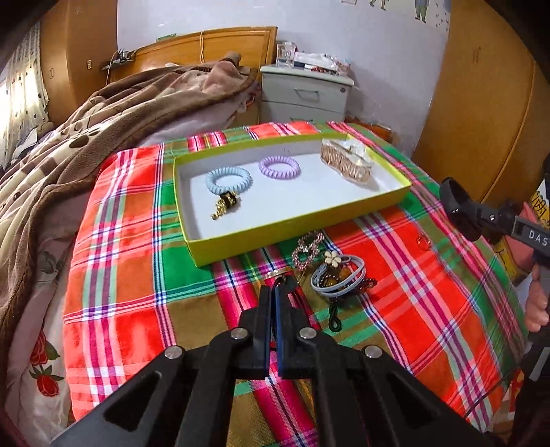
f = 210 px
**Between the flower at <331, 259> and the grey nightstand at <303, 96>, which is further from where the shot was taken?
(A) the flower
(B) the grey nightstand**
(B)

**which is deeper the rhinestone clip at <308, 248> or point <369, 191>
(A) point <369, 191>
(B) the rhinestone clip at <308, 248>**
(A)

**Is point <332, 61> less than 620 mm away from where the picture was taken?
(A) No
(B) Yes**
(A)

